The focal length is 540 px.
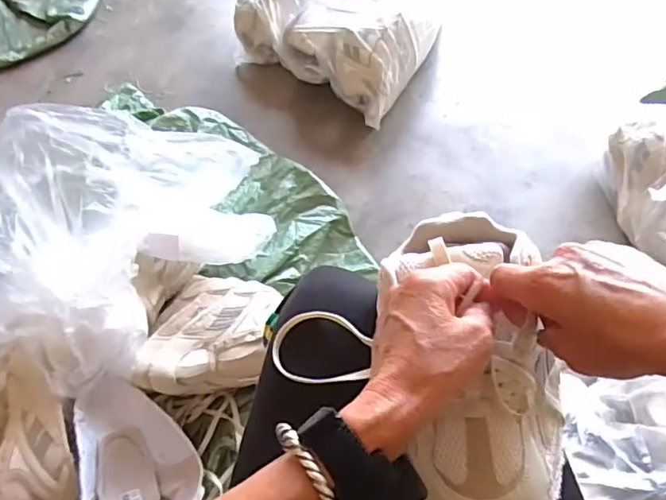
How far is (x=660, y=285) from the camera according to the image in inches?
10.53

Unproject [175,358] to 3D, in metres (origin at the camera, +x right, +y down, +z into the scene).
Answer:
(-0.225, 0.156, 0.787)

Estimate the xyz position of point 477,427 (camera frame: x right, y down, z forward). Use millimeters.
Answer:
(93, 114, 347)

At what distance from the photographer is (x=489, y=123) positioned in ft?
3.658

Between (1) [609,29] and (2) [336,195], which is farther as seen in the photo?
(1) [609,29]

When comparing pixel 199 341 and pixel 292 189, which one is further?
pixel 292 189

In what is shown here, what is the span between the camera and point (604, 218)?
97.3cm

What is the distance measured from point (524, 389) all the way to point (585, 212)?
73.5 centimetres

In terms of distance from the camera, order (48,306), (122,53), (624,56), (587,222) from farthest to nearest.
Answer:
(122,53), (624,56), (587,222), (48,306)

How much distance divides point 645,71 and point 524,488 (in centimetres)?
110.6

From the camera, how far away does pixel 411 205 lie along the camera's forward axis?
3.344 feet

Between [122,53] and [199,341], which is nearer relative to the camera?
[199,341]

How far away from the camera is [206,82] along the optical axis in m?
1.273

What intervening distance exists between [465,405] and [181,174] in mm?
602

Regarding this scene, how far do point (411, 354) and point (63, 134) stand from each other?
63.9 cm

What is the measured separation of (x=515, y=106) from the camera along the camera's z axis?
1131 mm

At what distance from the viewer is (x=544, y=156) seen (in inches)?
41.30

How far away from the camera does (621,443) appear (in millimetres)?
646

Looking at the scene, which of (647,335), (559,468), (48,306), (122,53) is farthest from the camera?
(122,53)

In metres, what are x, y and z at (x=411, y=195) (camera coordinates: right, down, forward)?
(0.150, -0.105, 1.034)

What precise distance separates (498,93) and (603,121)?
0.740ft

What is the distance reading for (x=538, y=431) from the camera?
363mm

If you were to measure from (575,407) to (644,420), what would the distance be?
0.078 m
